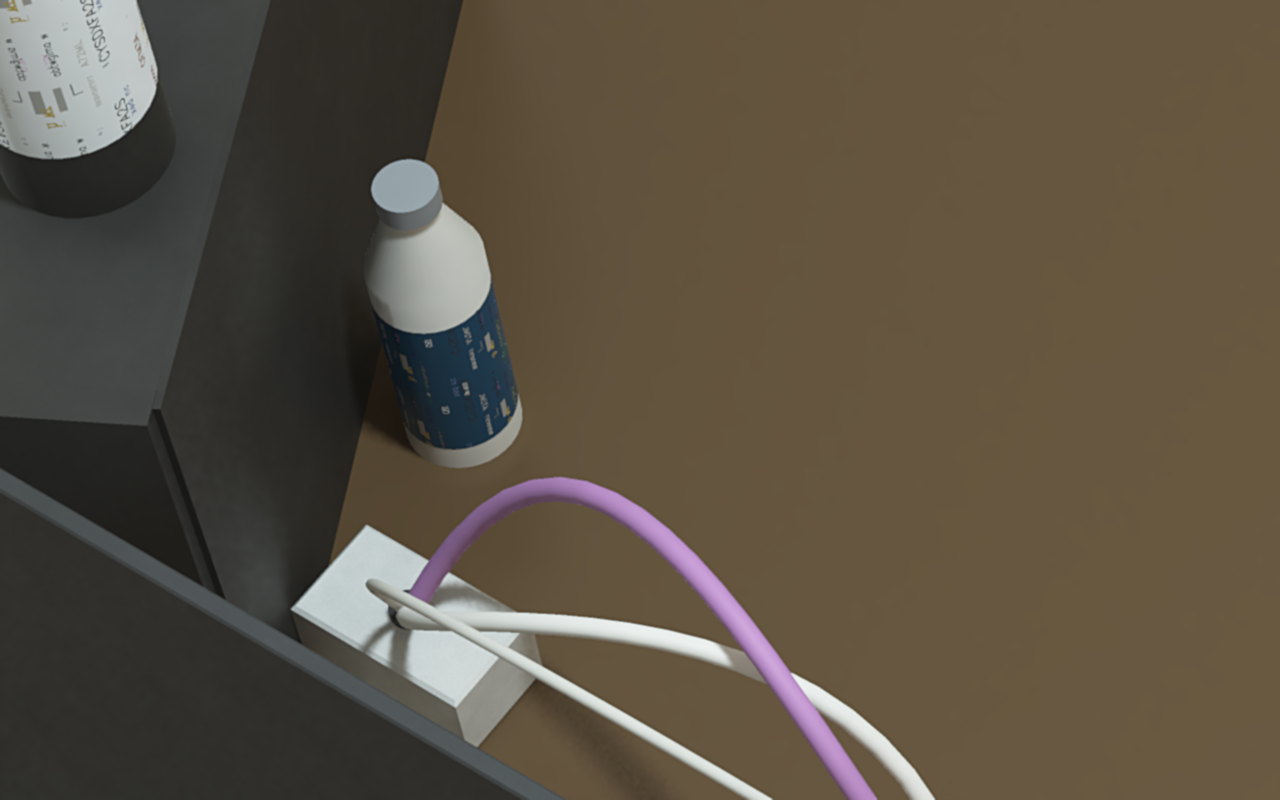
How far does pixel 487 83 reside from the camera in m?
2.278

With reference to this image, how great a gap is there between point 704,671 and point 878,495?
122 mm

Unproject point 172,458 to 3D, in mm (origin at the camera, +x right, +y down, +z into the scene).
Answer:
(-192, 24, 1863)

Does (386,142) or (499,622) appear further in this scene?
(386,142)

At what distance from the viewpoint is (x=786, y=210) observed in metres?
2.209

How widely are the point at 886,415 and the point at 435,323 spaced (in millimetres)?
227

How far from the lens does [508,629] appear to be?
188.6cm

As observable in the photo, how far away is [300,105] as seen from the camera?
6.616 ft

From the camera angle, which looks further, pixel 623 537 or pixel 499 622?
pixel 623 537

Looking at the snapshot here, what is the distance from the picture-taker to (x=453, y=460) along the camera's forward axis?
84.11 inches

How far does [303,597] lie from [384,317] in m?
0.132

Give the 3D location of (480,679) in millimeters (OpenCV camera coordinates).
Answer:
(-71, 124, 2018)

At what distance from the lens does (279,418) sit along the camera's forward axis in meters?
2.015

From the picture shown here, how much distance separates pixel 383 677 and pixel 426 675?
0.029 m

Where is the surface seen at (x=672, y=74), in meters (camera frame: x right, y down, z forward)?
(0.016, -0.163, 2.268)

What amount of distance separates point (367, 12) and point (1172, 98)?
1.319 ft

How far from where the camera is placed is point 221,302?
6.273 ft

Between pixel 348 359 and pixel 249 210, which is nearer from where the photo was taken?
pixel 249 210

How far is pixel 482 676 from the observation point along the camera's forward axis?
79.47 inches

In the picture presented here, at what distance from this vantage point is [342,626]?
2.041 meters

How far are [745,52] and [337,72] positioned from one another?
274 mm
